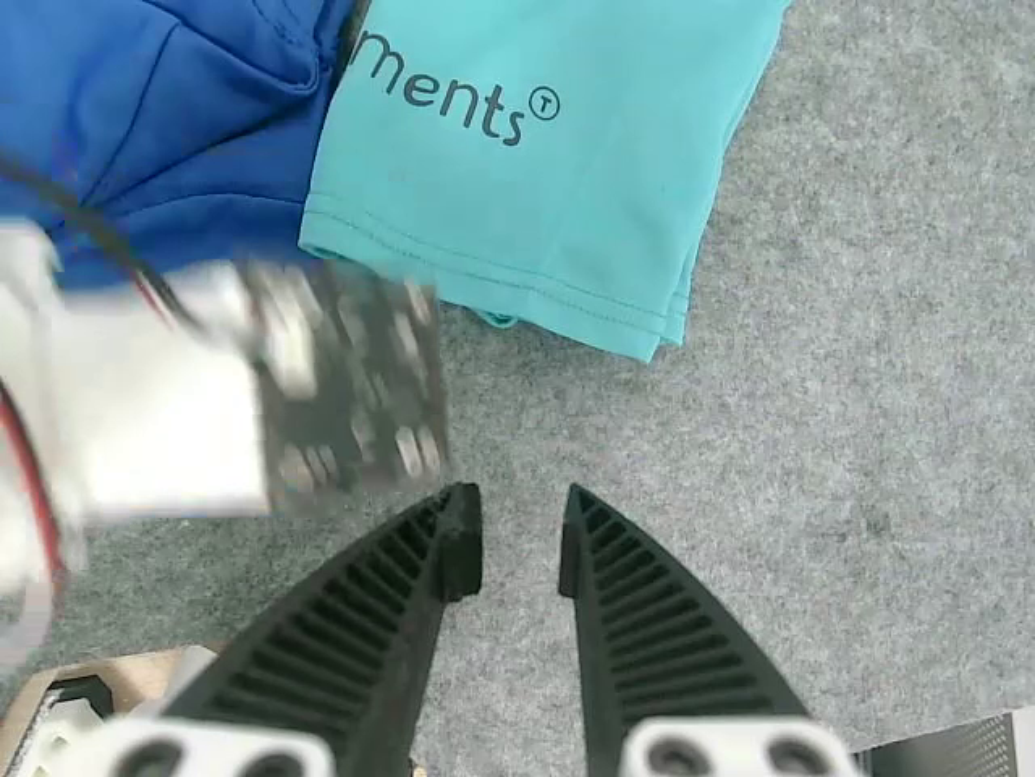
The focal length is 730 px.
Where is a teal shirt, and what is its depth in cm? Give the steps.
Location: (552, 146)
Endpoints: (348, 68), (717, 186)
Apparent size = sqrt((717 - 348)**2 + (186 - 68)**2) = 387 px
Real size ~ 13.3 cm
Distance from the camera = focal length * real size / apparent size = 730 * 13.3 / 387 = 25.1 cm
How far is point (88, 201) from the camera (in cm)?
22.3
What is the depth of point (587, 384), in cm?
28.4
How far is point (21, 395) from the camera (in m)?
0.126
